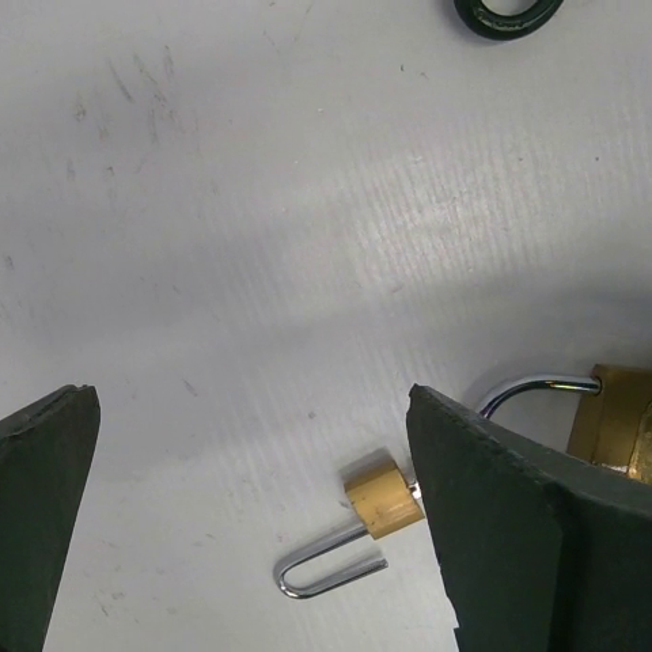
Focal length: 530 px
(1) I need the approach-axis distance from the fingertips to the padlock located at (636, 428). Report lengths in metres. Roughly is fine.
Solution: ~0.03 metres
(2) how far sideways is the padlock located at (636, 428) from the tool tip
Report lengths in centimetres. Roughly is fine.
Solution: 16 centimetres right
